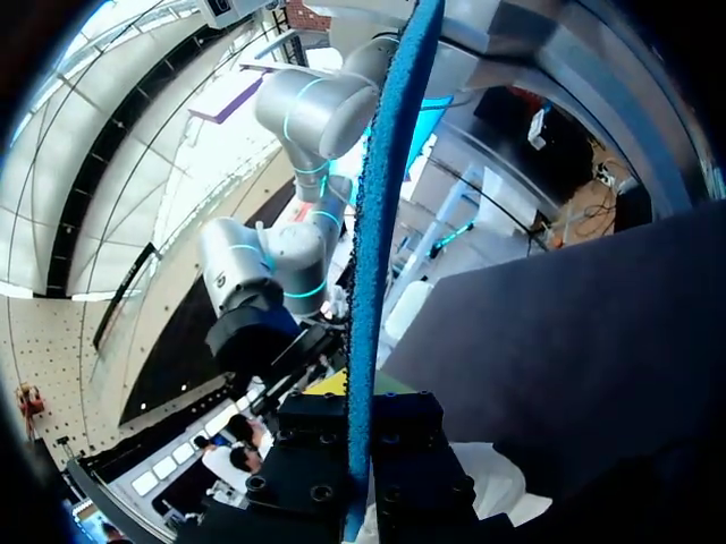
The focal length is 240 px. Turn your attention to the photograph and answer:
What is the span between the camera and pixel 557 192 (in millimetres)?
1324

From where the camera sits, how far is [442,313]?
69.6cm

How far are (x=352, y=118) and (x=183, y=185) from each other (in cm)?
554.5

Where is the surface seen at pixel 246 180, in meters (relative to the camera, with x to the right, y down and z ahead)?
(-2.783, -2.356, 5.039)

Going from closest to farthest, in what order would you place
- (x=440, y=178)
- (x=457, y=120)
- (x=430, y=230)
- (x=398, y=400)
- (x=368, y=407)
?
(x=368, y=407)
(x=398, y=400)
(x=457, y=120)
(x=430, y=230)
(x=440, y=178)

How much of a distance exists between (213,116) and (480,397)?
2413 millimetres

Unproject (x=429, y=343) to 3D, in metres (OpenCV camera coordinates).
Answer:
(0.192, 0.187, 0.640)

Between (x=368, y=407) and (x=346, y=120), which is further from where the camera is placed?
(x=346, y=120)

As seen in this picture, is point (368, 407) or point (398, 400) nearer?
point (368, 407)

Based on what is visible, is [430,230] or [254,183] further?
[254,183]

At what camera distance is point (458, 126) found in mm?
1305

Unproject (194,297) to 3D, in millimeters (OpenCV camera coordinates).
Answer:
(-4423, 532, 5262)

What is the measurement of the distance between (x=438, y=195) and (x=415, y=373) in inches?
152.37

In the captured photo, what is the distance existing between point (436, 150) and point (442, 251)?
2171mm

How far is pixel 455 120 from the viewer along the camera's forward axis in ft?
4.25

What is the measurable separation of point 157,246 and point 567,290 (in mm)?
6533

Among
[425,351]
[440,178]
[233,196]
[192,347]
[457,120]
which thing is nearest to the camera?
[425,351]

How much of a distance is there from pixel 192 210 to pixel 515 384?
6189 mm

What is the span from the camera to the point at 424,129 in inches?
50.70

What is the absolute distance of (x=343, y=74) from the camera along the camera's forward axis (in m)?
0.27

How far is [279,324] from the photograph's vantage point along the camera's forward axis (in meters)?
0.22

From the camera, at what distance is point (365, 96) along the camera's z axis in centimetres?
28.2

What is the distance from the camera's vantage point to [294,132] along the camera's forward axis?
0.30 meters
